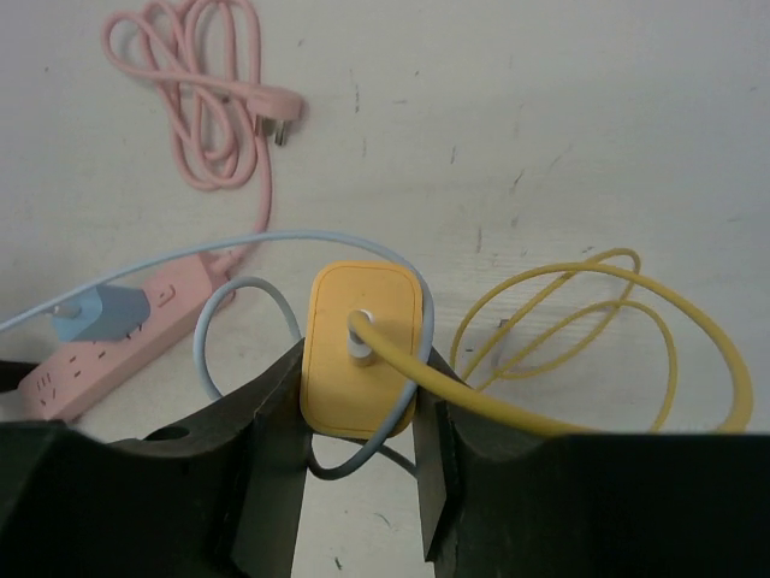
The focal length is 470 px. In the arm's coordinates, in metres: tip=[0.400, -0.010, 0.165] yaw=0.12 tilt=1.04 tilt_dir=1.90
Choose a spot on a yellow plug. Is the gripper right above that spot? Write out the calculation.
Yellow plug: pixel (379, 391)
Going straight down, the gripper lands at: (457, 350)
Offset right in the image ≈ 0.018 m (measured parallel to the ground, though from here the point appears left of the landing spot)
Offset up in the image ≈ -0.010 m
Image right, in the arm's axes = (cos(yaw), sin(yaw)) = (cos(0.12), sin(0.12)) = (0.993, 0.120)
Image up, in the arm's axes = (-sin(yaw), cos(yaw)) = (-0.120, 0.993)
Move = offset right * image right + offset up * image up = 0.018 * (0.993, 0.120) + (-0.010) * (-0.120, 0.993) = (0.019, -0.008) m
New position = tip + move = (0.400, -0.010) + (0.019, -0.008) = (0.419, -0.018) m
Length of the move = sqrt(0.019^2 + (-0.008)^2) = 0.021 m
Lined up (within 0.02 m)? 0.021 >= 0.02, so no
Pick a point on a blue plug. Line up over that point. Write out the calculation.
Blue plug: pixel (108, 311)
Going straight down, the gripper lands at: (457, 350)
Offset right in the image ≈ -0.221 m
Offset up in the image ≈ 0.024 m
Image right, in the arm's axes = (cos(yaw), sin(yaw)) = (cos(0.12), sin(0.12)) = (0.993, 0.120)
Image up, in the arm's axes = (-sin(yaw), cos(yaw)) = (-0.120, 0.993)
Move = offset right * image right + offset up * image up = -0.221 * (0.993, 0.120) + 0.024 * (-0.120, 0.993) = (-0.222, -0.003) m
New position = tip + move = (0.400, -0.010) + (-0.222, -0.003) = (0.178, -0.013) m
Length of the move = sqrt((-0.222)^2 + (-0.003)^2) = 0.222 m
Lined up to begin with (within 0.02 m)? 0.222 >= 0.02, so no
